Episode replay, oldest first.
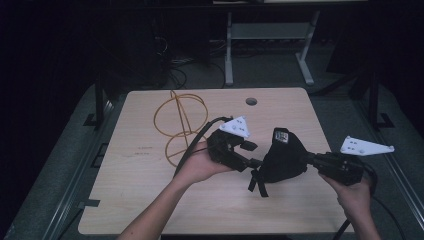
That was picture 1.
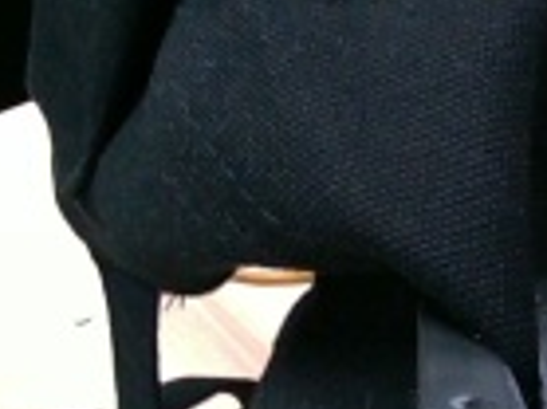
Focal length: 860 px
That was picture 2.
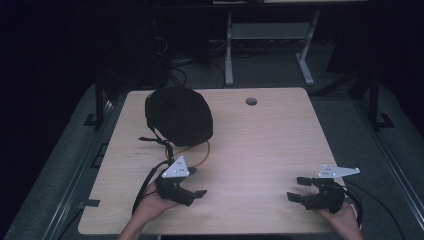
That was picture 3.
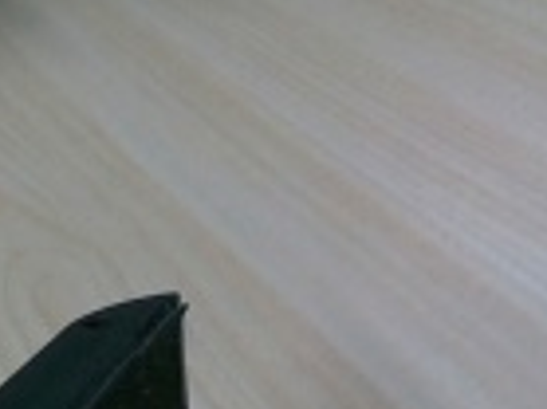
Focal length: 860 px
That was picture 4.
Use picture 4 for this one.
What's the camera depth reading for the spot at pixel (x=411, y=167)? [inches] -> 7.1 inches
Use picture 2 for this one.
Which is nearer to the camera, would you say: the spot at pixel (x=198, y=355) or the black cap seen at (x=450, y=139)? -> The black cap seen at (x=450, y=139)
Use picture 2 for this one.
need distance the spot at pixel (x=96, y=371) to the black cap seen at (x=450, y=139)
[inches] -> 13.4 inches
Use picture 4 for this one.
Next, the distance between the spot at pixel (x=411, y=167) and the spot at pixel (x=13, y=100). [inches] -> 5.4 inches
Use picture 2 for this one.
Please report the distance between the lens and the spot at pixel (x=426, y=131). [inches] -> 3.2 inches
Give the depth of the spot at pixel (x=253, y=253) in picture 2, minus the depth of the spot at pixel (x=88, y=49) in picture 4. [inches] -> -6.9 inches
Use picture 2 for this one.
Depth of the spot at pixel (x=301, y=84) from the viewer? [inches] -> 3.4 inches
